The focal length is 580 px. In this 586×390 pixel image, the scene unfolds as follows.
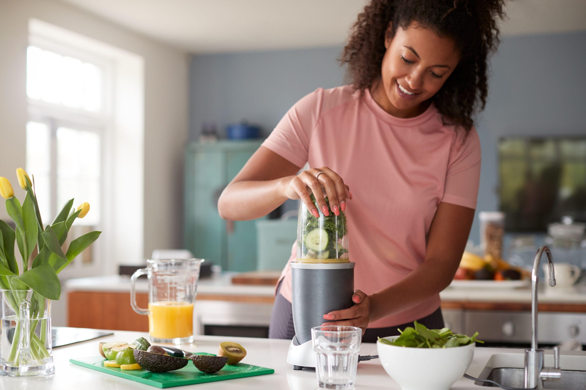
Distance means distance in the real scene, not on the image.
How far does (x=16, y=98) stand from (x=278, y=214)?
253 cm

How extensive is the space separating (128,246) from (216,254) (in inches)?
32.8

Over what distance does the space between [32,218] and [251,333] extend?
4.87ft

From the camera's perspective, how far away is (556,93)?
5.33 m

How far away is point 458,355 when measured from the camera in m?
0.83

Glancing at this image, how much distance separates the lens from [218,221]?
18.7ft

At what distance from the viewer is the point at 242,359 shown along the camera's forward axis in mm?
1083

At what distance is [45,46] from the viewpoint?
15.2 feet

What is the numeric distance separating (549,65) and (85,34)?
13.4ft

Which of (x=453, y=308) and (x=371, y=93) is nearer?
(x=371, y=93)

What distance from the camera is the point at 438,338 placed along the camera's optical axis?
2.90 ft

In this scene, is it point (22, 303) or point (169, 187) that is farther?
point (169, 187)

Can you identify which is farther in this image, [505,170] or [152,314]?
[505,170]

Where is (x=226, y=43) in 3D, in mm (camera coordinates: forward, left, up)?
(5805, 659, 1505)

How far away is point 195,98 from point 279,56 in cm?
101

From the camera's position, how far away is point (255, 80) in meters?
6.02

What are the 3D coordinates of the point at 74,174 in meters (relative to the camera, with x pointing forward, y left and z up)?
(5.02, 1.88, 0.18)

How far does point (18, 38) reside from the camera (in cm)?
405

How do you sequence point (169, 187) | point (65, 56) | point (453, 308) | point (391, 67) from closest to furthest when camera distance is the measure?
1. point (391, 67)
2. point (453, 308)
3. point (65, 56)
4. point (169, 187)

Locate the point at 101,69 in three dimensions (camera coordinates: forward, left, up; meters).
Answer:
(5.39, 1.77, 1.16)

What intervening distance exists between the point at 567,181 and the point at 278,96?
2862 mm

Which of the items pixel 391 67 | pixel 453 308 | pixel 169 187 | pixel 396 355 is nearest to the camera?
pixel 396 355

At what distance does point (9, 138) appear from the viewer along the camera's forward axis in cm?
399
